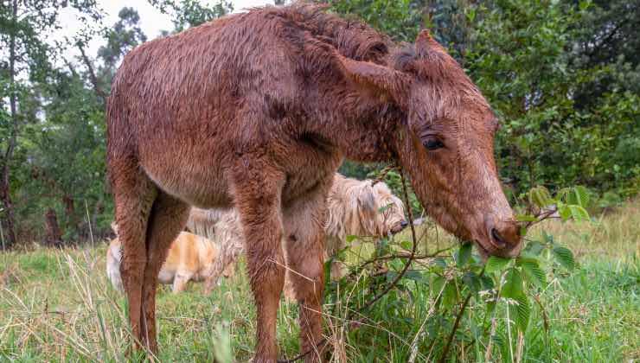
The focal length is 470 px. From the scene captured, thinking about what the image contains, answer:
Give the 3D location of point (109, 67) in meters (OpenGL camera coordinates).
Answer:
(-11.13, 6.01, -24.97)

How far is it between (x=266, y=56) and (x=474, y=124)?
1080mm

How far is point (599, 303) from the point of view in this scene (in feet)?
10.8

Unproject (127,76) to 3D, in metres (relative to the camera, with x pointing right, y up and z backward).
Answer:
(-1.26, 0.69, -3.10)

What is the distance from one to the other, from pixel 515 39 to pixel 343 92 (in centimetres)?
628

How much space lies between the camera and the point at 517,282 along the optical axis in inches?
60.4

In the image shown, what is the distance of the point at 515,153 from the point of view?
7.35m

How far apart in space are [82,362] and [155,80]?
5.16ft

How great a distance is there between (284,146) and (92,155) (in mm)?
16219

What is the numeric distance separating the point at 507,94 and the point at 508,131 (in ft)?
6.68

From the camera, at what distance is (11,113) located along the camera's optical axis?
15.4 metres

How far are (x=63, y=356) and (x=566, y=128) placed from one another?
798 centimetres

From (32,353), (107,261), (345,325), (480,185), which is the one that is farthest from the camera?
(107,261)

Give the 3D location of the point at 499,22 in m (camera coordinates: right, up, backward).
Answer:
(2.88, 2.55, -7.59)

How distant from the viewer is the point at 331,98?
2.16 meters

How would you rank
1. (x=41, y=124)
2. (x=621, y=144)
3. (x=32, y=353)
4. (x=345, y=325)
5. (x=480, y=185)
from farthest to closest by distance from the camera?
(x=41, y=124), (x=621, y=144), (x=32, y=353), (x=345, y=325), (x=480, y=185)

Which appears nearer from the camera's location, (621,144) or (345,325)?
(345,325)

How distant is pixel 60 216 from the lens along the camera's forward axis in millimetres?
18656

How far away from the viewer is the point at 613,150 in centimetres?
938

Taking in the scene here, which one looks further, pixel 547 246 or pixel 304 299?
pixel 304 299

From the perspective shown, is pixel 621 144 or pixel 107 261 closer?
pixel 107 261

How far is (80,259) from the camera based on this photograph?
536 centimetres

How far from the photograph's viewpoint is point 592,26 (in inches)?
578
